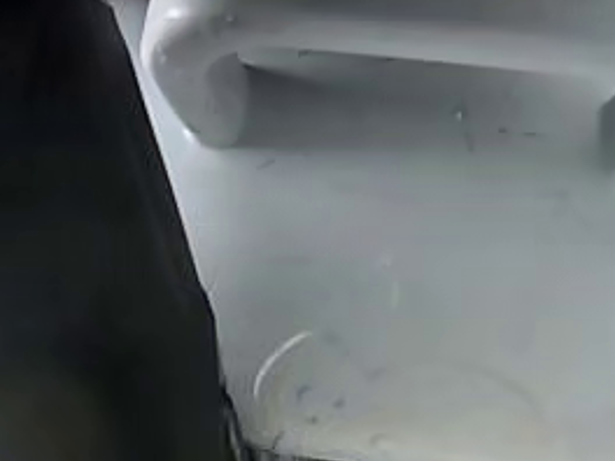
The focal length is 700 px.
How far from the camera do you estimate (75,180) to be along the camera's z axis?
0.173 feet

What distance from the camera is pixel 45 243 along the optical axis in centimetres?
5.3

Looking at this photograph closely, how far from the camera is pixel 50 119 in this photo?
5.0 cm

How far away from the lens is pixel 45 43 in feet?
0.16

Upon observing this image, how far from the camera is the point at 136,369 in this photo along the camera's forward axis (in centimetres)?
6.2

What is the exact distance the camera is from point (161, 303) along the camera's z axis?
0.06 meters

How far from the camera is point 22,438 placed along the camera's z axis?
0.06 metres

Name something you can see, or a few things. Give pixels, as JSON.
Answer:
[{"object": "handle", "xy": [427, 40]}]
